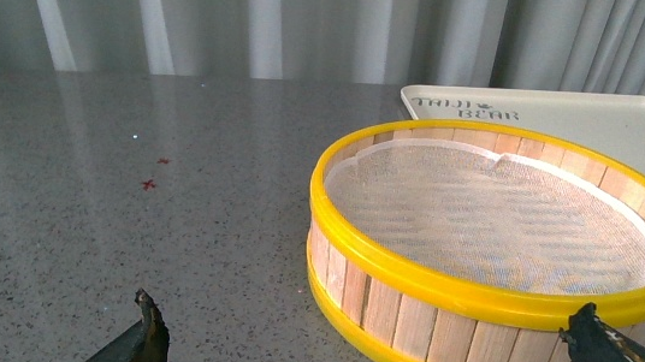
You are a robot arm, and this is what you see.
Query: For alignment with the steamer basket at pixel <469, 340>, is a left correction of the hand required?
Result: no
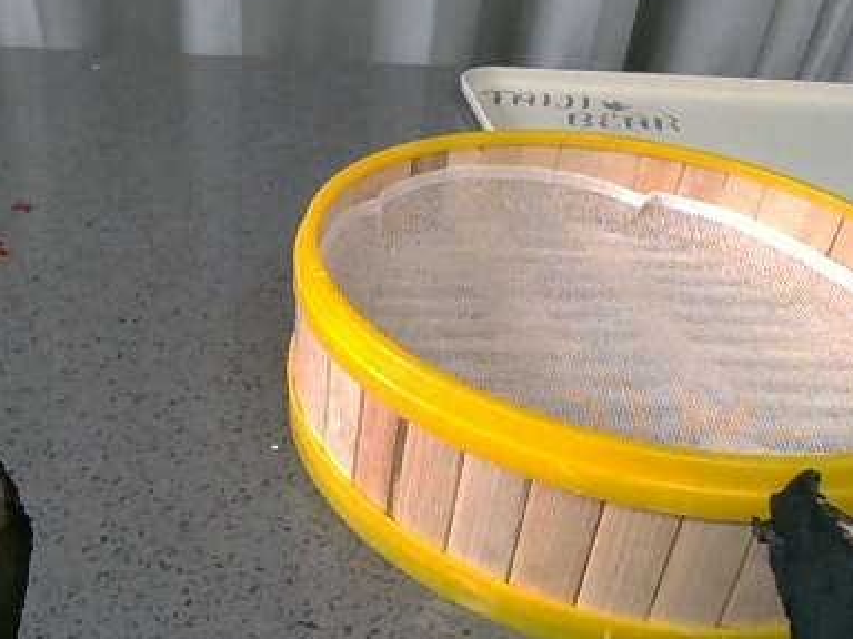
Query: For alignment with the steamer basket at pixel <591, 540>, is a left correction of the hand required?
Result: no
